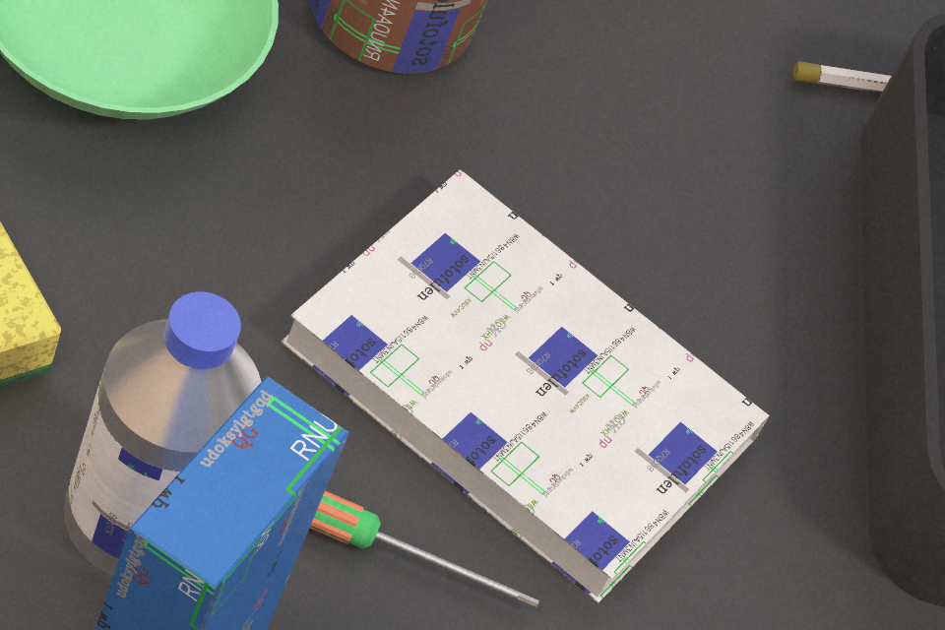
Prompt: Nearer to camera: the spot at (306, 253), or the bottle located at (154, 418)?
Response: The bottle located at (154, 418)

Prompt: Quick one: depth of the screwdriver located at (365, 529)? A rough figure will do.
Response: Approximately 144 cm

Prompt: Along the viewing direction, how far away is the spot at (891, 115)? A rough figure will do.
Response: Approximately 164 cm

